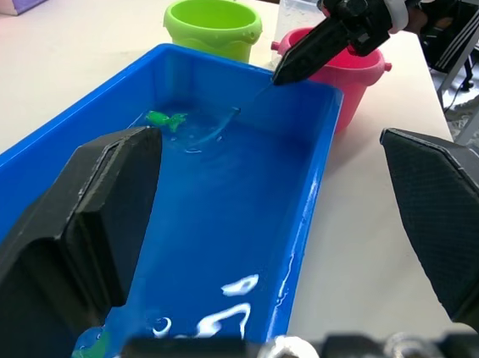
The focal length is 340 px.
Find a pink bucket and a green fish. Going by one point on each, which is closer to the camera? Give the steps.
Pink bucket: pixel (366, 70), depth ~ 27.8 cm
Green fish: pixel (158, 119), depth ~ 33.4 cm
Depths: 27.8 < 33.4
Closer to the camera: pink bucket
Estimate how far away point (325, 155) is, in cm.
22.4
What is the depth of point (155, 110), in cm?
34.3
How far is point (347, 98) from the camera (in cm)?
30.9
